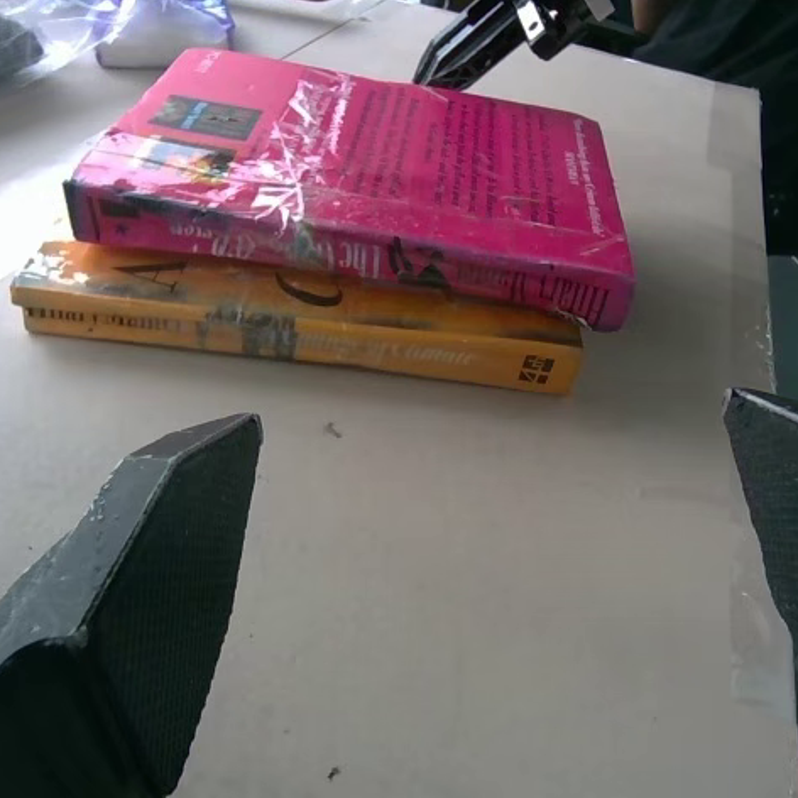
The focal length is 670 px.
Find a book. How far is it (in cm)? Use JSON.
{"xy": [256, 159], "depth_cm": 29.1}
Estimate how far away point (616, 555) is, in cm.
23.3
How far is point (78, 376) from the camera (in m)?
0.256
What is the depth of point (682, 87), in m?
0.620
